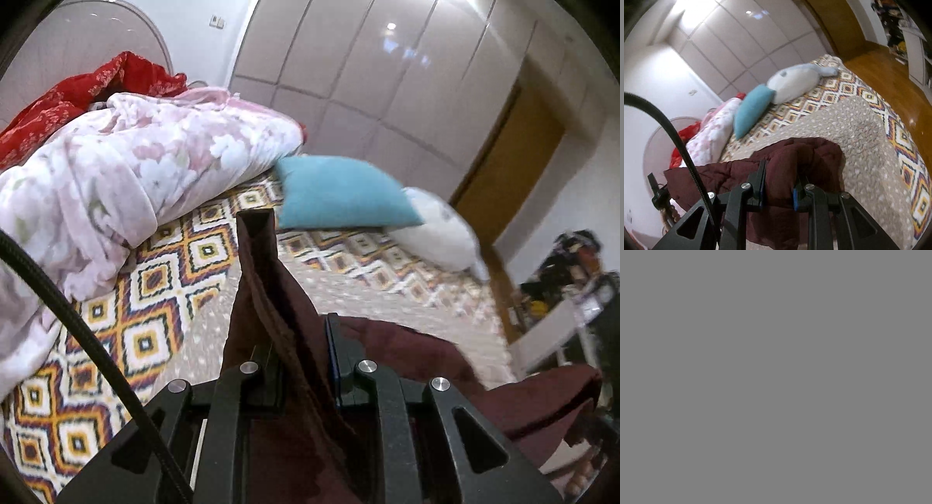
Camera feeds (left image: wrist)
range the teal cushion at (341, 194) to the floral pink quilt at (117, 175) (metres): 0.537
the teal cushion at (341, 194) z-depth (metres): 0.627
the floral pink quilt at (117, 175) camera depth (metres): 0.291
which farther the surface at (396, 82) or the diamond-patterned cover at (155, 279): surface at (396, 82)
camera range to the surface at (414, 67) (metres): 1.191
the surface at (402, 290) camera range (metres): 0.622
the surface at (508, 286) depth estimate (metres): 1.989
